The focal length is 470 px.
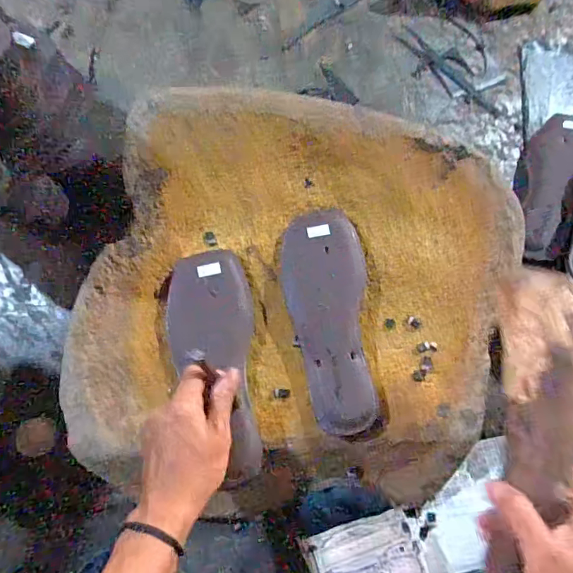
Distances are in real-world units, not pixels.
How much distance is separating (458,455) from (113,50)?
69.9 cm

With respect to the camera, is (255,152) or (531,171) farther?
(531,171)

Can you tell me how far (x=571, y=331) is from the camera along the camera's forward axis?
37.2 centimetres

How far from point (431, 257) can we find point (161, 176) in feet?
1.044

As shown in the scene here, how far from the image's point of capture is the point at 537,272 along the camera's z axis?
39.9 centimetres

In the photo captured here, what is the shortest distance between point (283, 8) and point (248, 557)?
744mm

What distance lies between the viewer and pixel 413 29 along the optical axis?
2.384ft

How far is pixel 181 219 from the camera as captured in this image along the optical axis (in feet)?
1.758

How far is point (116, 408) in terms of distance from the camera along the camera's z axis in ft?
1.549

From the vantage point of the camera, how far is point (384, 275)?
1.761ft

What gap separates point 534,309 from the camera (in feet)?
1.259

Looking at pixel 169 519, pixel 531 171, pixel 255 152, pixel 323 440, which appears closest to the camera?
pixel 169 519

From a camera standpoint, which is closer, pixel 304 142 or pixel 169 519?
pixel 169 519

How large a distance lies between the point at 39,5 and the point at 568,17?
2.695 ft

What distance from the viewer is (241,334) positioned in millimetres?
511

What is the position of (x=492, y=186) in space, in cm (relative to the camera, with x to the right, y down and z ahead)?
(23.4, -11.4, 53.9)

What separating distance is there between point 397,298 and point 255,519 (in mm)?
280

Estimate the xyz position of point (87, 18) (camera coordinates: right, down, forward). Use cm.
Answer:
(-29.8, -40.1, 71.0)

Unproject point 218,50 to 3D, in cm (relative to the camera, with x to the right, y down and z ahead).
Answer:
(-10.1, -34.9, 70.1)

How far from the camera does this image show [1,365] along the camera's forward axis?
0.564m

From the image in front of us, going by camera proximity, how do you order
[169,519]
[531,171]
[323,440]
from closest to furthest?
[169,519] → [323,440] → [531,171]

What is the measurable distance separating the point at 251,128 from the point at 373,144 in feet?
0.476

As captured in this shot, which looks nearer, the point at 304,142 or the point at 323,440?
the point at 323,440
